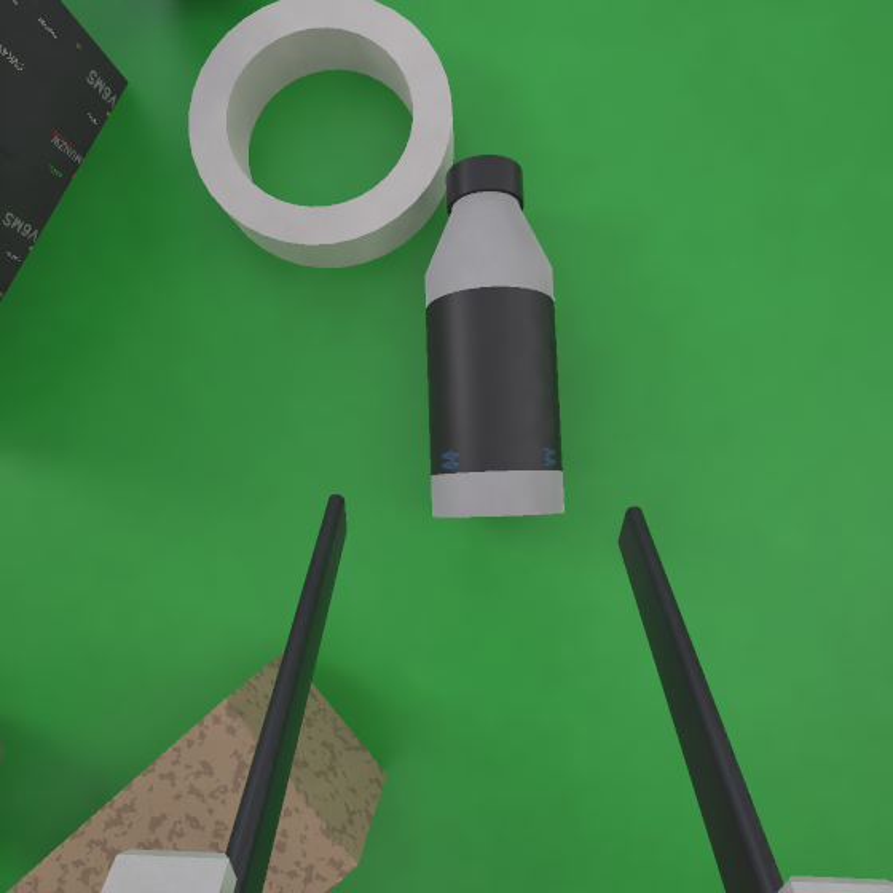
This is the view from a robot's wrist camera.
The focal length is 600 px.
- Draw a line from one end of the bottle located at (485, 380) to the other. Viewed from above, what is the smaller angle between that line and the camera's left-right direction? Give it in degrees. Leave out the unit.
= 88
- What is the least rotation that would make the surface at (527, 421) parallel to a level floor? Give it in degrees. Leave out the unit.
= 25
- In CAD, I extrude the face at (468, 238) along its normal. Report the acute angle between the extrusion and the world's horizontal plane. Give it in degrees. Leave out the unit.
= 59
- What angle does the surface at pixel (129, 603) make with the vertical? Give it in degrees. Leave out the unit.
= 90
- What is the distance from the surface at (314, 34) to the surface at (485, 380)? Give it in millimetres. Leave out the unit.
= 168
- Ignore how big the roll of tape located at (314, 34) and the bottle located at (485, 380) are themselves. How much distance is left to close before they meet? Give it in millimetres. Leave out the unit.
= 5
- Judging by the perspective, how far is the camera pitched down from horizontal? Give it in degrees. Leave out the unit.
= 84
